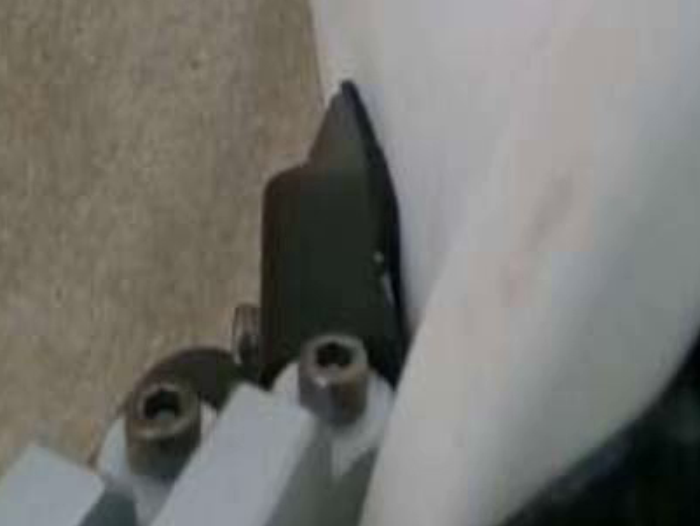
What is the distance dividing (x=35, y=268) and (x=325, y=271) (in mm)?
303

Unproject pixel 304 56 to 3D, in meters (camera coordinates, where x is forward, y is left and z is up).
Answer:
(0.469, 0.026, 0.086)

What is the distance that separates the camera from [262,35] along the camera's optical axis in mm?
450

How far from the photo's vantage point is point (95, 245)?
0.400 m

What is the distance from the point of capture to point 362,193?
4.82 inches

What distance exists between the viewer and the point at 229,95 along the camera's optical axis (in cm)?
43.9

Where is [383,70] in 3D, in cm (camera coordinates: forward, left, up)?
(13.2, -0.5, 2.3)

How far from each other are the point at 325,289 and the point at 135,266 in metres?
0.317

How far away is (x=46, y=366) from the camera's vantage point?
0.391m

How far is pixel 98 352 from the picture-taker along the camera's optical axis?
406mm

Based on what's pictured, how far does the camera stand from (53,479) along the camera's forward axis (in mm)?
83

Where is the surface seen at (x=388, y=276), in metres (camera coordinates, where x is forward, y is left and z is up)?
(0.118, -0.005, -0.001)

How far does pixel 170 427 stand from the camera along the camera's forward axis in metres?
0.094

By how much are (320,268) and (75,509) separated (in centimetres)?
4.4

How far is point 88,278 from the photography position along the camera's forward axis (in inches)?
15.73
